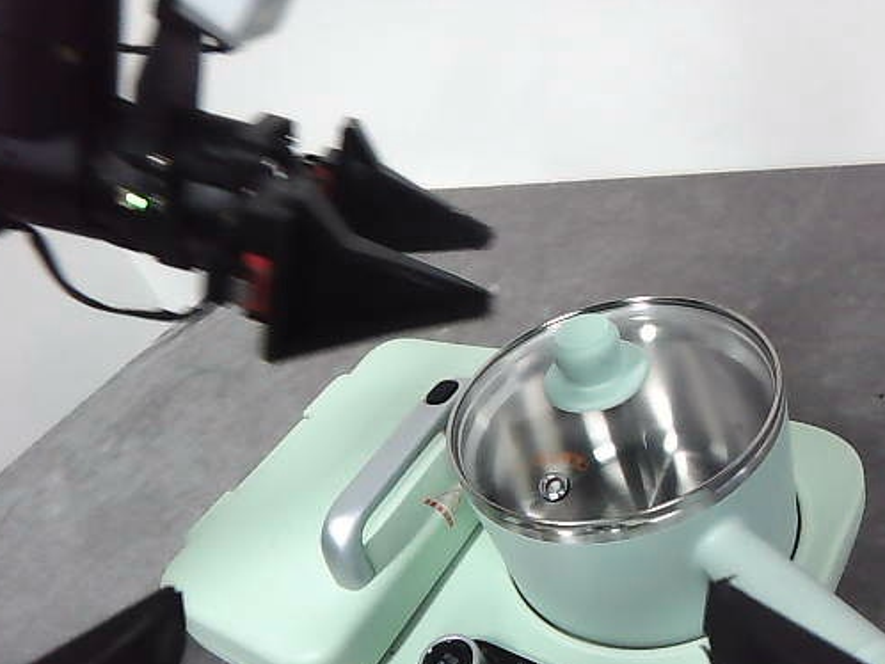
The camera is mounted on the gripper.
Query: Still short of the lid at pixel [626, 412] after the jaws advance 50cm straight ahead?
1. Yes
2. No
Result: 2.
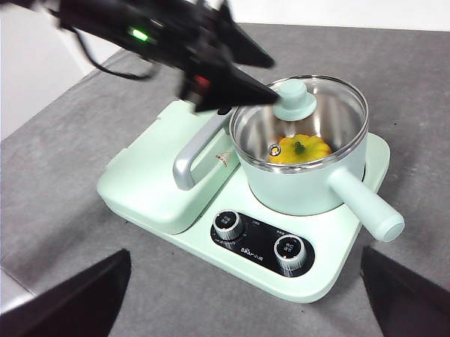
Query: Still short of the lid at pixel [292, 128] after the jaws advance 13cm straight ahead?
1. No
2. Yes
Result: 2.
